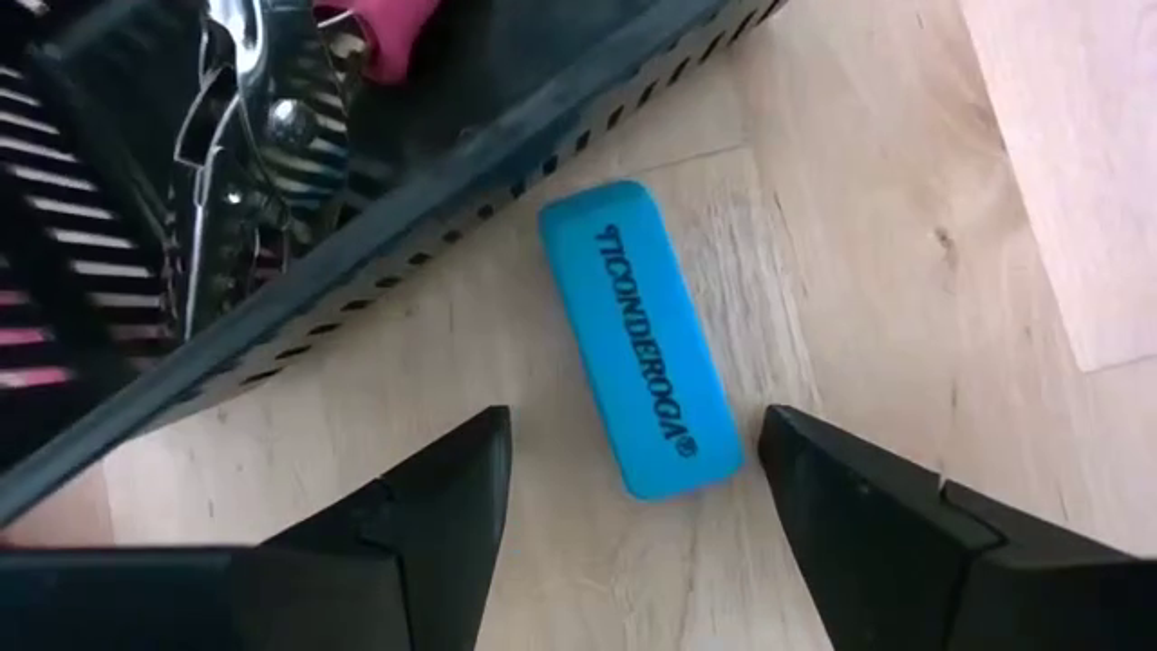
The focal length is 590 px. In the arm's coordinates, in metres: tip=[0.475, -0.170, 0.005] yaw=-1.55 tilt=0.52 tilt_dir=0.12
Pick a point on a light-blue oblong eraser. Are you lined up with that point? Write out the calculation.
Light-blue oblong eraser: at (644, 384)
Spot straight below the gripper: (642, 427)
Gap right in the picture ≈ -0.001 m
Gap up in the picture ≈ 0.008 m
Picture right, in the arm's axes = (cos(yaw), sin(yaw)) = (cos(-1.55), sin(-1.55)) = (0.021, -1.000)
Picture up, in the arm's axes = (-sin(yaw), cos(yaw)) = (1.000, 0.021)
Move = gap right × picture right + gap up × picture up = -0.001 × (0.021, -1.000) + 0.008 × (1.000, 0.021) = (0.008, 0.001) m
New position = tip + move = (0.475, -0.170) + (0.008, 0.001) = (0.483, -0.169) m
Length of the move = √(0.008² + 0.001²) = 0.008 m
Lined up (within 0.02 m)? 0.008 < 0.02, so yes
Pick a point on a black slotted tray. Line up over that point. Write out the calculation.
Black slotted tray: at (452, 163)
Spot straight below the gripper: (642, 427)
Gap right in the picture ≈ -0.022 m
Gap up in the picture ≈ 0.028 m
Picture right, in the arm's axes = (cos(yaw), sin(yaw)) = (cos(-1.55), sin(-1.55)) = (0.021, -1.000)
Picture up, in the arm's axes = (-sin(yaw), cos(yaw)) = (1.000, 0.021)
Move = gap right × picture right + gap up × picture up = -0.022 × (0.021, -1.000) + 0.028 × (1.000, 0.021) = (0.028, 0.023) m
New position = tip + move = (0.475, -0.170) + (0.028, 0.023) = (0.503, -0.147) m
Length of the move = √(0.028² + 0.023²) = 0.036 m
Lined up already (within 0.02 m)? 0.036 ≥ 0.02, so no
